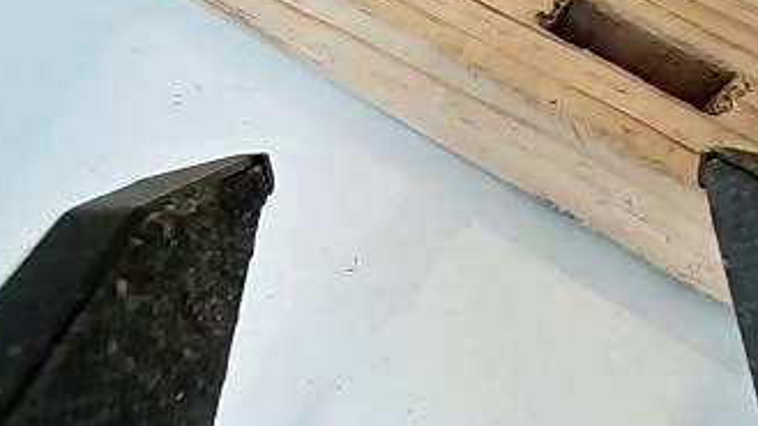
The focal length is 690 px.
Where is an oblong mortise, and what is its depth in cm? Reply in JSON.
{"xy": [579, 21], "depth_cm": 15.3}
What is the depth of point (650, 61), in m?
0.15
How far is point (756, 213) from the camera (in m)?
0.08
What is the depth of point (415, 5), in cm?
14.4
